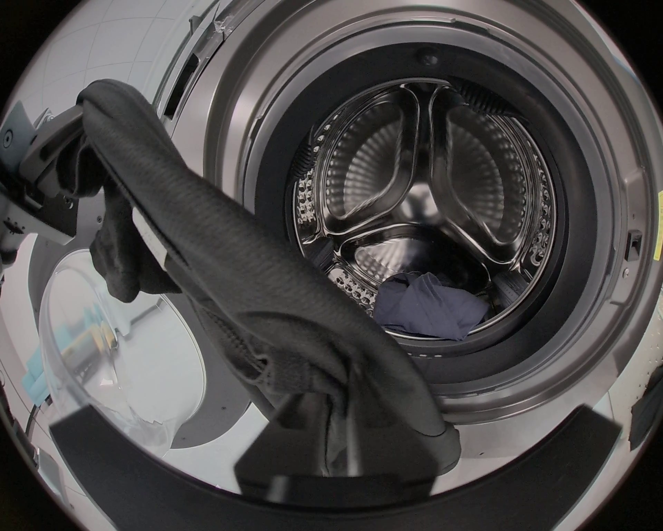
how far is it the spot at pixel (454, 218) to the spot at pixel (423, 175)
[cm]
10.6 cm.
What is the depth value of the spot at pixel (469, 265) (cm)?
34.6 cm.
Quick one: the spot at pixel (423, 175) nearer the lens than the spot at pixel (237, 397)?
No.
Depth to the spot at pixel (440, 193), please. [cm]
30.2 cm.
